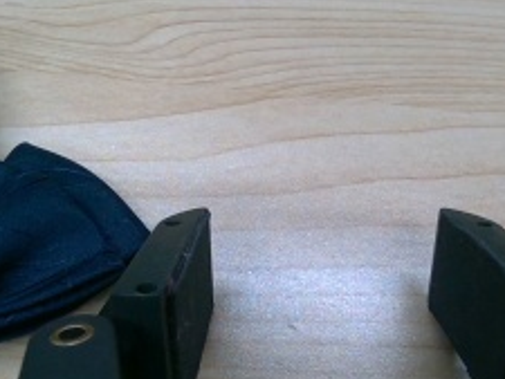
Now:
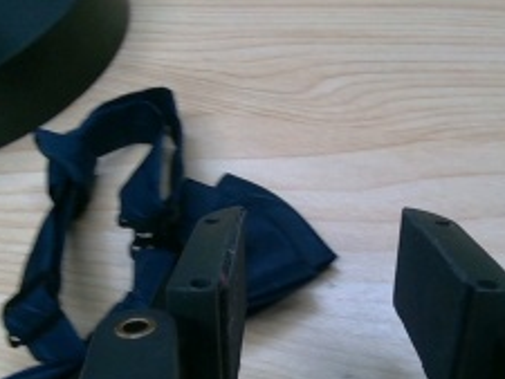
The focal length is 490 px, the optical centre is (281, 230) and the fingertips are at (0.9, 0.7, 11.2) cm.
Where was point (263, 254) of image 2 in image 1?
[59, 244]
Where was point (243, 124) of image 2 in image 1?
[53, 82]
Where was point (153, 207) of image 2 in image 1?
out of view
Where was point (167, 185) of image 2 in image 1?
out of view
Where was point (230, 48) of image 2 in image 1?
out of view
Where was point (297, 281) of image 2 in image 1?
[104, 276]
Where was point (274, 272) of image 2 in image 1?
[74, 267]
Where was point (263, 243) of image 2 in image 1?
[60, 230]
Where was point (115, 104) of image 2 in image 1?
out of view
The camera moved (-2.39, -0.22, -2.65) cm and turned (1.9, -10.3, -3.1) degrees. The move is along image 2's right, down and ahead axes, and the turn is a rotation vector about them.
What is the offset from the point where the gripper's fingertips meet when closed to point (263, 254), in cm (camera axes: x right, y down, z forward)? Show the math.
Same point in image 1: (59, 244)
Lens distortion: small
With the camera's turn undone = (59, 244) rotated by (-1.9, 10.3, 3.1) degrees = (157, 250)
Parallax in x = 157 - 263 = -106 px
Pixels from centre = 157 - 281 = -124 px
Depth = (focal length × move right - pixels from centre × move ahead) / parallax = (490 × (-2.39) - (-124) × (-2.65)) / (-106) = (-1171.1 - 328.6) / (-106) = -1499.7 / (-106) = 14.1 cm
Right of the camera = (x - centre x) × depth / focal length = (263 - 281) × 14.1 / 490 = -0.5 cm
Down from the camera = (y - centre y) × depth / focal length = (254 - 230) × 14.1 / 490 = 0.7 cm
Offset = (right, down, depth) - fingertips = (-0.5, 0.7, 14.1) - (0.9, 0.7, 11.2) = (-1.4, 0.0, 2.9) cm
Between the fingers? no
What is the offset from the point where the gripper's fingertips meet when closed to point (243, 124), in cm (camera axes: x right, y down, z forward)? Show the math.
Same point in image 1: (53, 82)
Lens distortion: small
With the camera's turn undone = (53, 82) rotated by (-1.9, 10.3, 3.1) degrees = (162, 99)
Parallax in x = 162 - 243 = -81 px
Pixels from centre = 162 - 281 = -119 px
Depth = (focal length × move right - pixels from centre × move ahead) / parallax = (490 × (-2.39) - (-119) × (-2.65)) / (-81) = (-1171.1 - 315.35) / (-81) = -1486.45 / (-81) = 18.4 cm
Right of the camera = (x - centre x) × depth / focal length = (243 - 281) × 18.4 / 490 = -1.4 cm
Down from the camera = (y - centre y) × depth / focal length = (124 - 230) × 18.4 / 490 = -4.0 cm
Offset = (right, down, depth) - fingertips = (-1.4, -4.0, 18.4) - (0.9, 0.7, 11.2) = (-2.3, -4.7, 7.2) cm
Between the fingers? no
